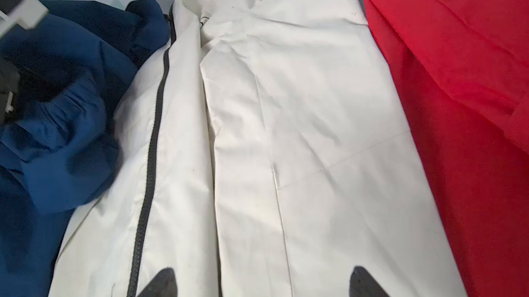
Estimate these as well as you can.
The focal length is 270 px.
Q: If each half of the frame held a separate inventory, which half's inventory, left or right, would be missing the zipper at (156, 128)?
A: Right.
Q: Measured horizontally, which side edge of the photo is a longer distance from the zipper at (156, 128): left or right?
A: Right.
